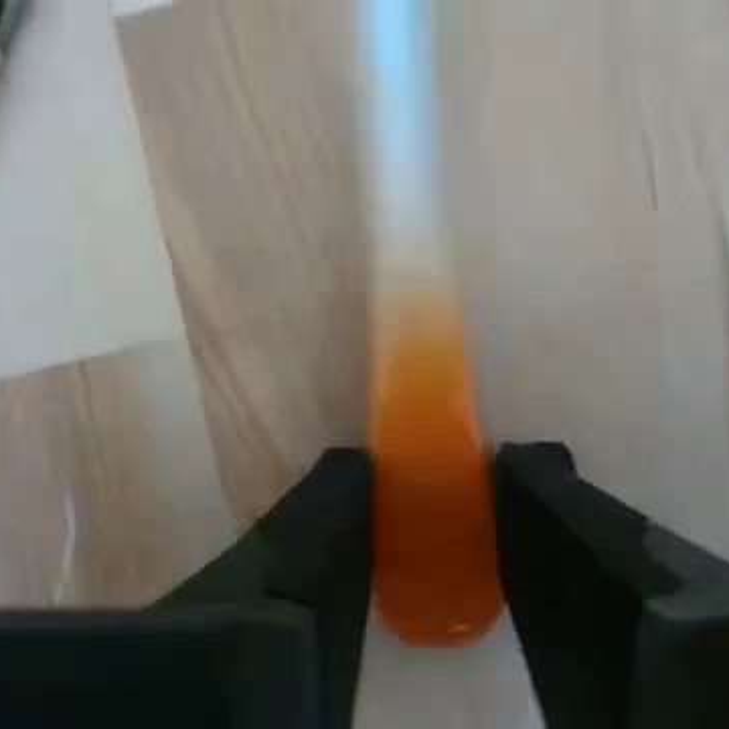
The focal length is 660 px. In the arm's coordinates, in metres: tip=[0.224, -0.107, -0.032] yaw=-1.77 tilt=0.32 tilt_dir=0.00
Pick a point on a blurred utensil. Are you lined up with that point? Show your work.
Blurred utensil: at (432, 505)
Going straight down, the gripper lands at: (424, 476)
Gap right in the picture ≈ 0.000 m
Gap up in the picture ≈ 0.000 m
Picture right, in the arm's axes = (cos(yaw), sin(yaw)) = (cos(-1.77), sin(-1.77)) = (-0.198, -0.980)
Picture up, in the arm's axes = (-sin(yaw), cos(yaw)) = (0.980, -0.198)
Move = gap right × picture right + gap up × picture up = 0.000 × (-0.198, -0.980) + 0.000 × (0.980, -0.198) = (0.000, 0.000) m
New position = tip + move = (0.224, -0.107) + (0.000, 0.000) = (0.224, -0.107) m
Length of the move = √(0.000² + 0.000²) = 0.000 m
Lined up (within 0.02 m)? 0.000 < 0.02, so yes
